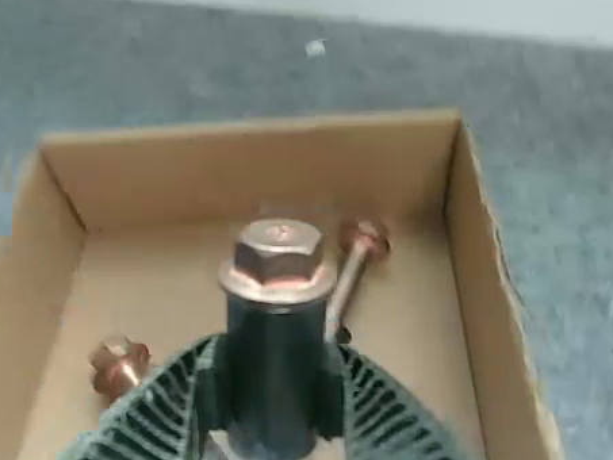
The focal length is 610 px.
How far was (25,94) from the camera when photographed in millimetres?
340

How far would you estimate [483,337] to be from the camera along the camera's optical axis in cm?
19.0

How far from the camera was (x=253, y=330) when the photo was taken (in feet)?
0.34

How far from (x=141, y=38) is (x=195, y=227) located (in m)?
0.17

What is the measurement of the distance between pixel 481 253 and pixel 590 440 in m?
0.07

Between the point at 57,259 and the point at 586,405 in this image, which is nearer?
the point at 586,405

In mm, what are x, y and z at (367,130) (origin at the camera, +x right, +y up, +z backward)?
(22, 36, -220)

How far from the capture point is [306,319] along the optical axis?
0.10 m

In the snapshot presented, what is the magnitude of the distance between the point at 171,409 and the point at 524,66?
0.909 feet

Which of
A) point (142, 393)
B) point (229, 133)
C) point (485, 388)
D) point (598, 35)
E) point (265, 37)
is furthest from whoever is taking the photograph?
point (265, 37)

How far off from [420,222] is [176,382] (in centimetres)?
16.2

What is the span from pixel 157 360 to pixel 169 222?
0.06 metres

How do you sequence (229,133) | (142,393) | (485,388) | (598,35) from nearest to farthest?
(142,393) < (485,388) < (229,133) < (598,35)

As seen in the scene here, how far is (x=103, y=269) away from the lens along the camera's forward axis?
0.25 meters

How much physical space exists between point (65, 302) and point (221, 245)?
63 millimetres

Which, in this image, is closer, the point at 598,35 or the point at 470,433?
the point at 470,433

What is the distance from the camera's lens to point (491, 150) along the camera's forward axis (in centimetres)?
27.6

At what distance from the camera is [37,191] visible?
0.22m

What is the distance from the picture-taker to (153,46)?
0.36 m

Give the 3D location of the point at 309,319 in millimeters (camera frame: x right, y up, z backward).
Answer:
(0, -15, -103)

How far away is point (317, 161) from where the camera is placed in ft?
0.76

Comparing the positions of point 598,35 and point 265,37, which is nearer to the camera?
point 598,35

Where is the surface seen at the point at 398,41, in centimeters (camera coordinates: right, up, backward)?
(5.1, 10.5, -34.1)
